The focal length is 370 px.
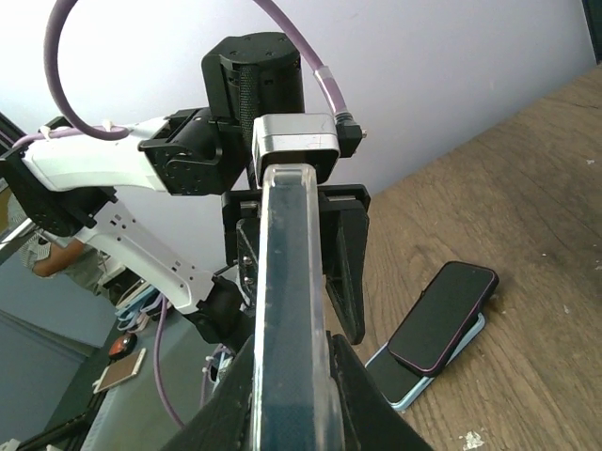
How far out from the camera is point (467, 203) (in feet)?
1.903

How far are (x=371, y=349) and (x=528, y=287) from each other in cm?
20.8

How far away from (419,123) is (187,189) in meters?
0.569

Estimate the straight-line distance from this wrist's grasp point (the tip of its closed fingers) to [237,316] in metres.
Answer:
0.534

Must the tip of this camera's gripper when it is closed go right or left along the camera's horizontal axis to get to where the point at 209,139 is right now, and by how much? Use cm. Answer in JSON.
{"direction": "left", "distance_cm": 7.8}

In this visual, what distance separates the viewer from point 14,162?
0.396 meters

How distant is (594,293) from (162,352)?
0.810 m

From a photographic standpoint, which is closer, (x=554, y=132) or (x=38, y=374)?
(x=554, y=132)

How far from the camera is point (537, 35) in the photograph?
0.657m

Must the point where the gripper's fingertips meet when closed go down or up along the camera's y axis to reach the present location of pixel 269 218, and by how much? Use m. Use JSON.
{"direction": "up", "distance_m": 0.036}

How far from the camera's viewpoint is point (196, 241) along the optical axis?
918mm

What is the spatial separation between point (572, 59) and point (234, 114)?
72.2cm

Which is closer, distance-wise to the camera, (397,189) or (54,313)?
(397,189)

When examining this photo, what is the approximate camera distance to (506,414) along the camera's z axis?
0.346 metres

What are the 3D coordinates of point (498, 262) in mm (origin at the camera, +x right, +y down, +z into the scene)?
(256, 48, 469)

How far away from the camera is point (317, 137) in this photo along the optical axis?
0.186m

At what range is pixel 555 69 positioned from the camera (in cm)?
68.9

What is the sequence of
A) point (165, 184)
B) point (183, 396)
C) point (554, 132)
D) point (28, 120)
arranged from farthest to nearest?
point (28, 120) → point (183, 396) → point (554, 132) → point (165, 184)

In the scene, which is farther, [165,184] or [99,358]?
[99,358]

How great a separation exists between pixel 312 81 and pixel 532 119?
1.292 feet

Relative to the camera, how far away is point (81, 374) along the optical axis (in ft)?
10.374

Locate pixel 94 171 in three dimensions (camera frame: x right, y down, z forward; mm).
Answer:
(-216, -57, 384)

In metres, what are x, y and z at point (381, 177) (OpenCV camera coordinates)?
(0.182, -0.107, 0.814)

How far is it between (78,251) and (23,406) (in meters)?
2.350

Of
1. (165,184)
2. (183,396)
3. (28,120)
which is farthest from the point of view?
(28,120)

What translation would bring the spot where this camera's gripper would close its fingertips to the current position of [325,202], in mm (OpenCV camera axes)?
(16, -50, 148)

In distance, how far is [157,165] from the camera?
32.9cm
